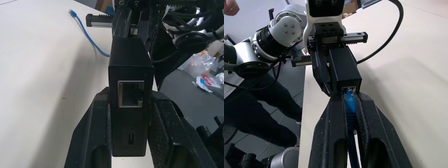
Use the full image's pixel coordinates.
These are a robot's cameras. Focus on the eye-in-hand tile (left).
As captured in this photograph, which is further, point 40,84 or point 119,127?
point 40,84

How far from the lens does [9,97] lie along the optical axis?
0.20 metres

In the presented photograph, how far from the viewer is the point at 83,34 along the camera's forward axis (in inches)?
15.52

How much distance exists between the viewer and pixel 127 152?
9.0 cm

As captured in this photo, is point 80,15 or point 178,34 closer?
point 178,34

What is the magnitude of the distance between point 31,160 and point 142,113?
0.13 m

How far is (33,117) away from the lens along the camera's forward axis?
0.618 feet

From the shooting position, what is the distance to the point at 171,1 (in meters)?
0.15

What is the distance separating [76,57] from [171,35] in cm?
20.1

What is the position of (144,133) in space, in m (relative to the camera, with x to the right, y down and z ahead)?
(0.016, 0.025, 0.083)

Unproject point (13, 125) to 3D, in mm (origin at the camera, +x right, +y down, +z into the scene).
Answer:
(-104, 44, 174)

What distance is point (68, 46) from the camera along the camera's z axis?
1.084ft

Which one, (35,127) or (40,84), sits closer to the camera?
(35,127)

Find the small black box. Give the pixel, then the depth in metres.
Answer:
[129, 91], 0.076 metres

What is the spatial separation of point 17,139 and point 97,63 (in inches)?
7.88

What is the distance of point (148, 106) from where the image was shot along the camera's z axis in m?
0.08

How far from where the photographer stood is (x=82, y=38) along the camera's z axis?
0.38 metres
